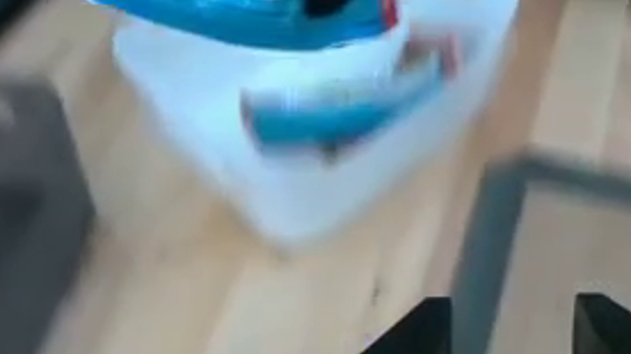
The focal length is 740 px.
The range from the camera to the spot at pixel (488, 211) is 0.417m.
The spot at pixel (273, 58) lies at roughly 0.499m from the camera.
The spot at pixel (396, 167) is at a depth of 0.425m.
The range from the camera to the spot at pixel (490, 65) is 0.430m.
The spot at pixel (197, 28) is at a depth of 0.291m.
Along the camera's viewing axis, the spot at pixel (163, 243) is 0.426m out.
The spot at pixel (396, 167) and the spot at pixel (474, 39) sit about 0.098m from each other.
